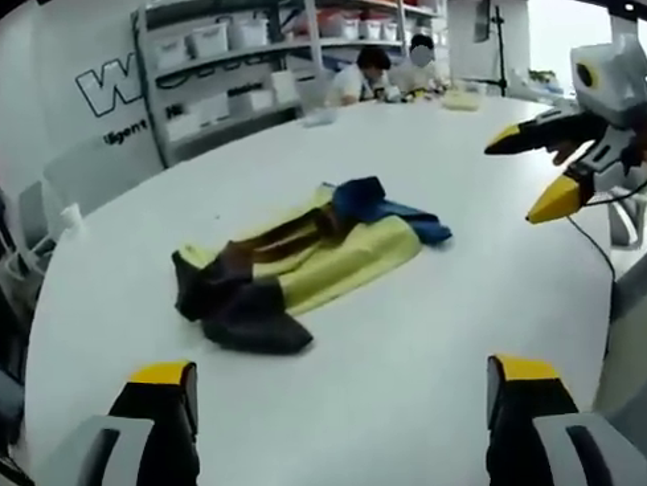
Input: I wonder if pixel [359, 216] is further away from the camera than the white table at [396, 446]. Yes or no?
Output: yes
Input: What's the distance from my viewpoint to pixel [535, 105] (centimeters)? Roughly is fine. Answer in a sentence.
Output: Pixel [535, 105] sits about 121 cm away.
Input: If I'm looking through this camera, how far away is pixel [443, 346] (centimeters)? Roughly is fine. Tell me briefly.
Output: Close to 22 cm.
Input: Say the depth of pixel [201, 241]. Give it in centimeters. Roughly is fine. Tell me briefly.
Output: Roughly 43 cm.
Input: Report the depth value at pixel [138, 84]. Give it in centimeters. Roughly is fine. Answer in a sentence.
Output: I'd say 177 cm.
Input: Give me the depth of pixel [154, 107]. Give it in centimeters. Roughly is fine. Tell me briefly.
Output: Looks like 156 cm.
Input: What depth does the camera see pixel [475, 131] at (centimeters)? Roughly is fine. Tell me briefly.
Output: Around 74 cm.
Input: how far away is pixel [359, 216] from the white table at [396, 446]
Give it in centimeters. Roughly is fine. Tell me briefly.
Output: Roughly 29 cm.
